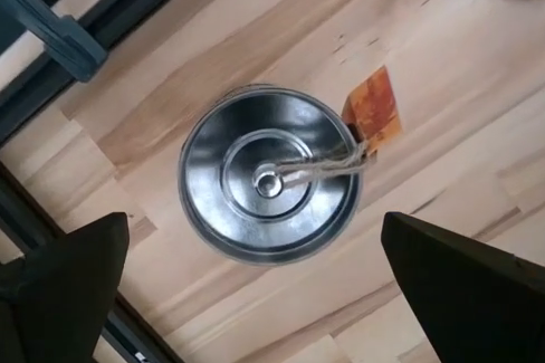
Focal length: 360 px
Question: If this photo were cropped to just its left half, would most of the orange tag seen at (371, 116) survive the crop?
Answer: No

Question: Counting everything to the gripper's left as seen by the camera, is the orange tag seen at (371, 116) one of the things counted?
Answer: No

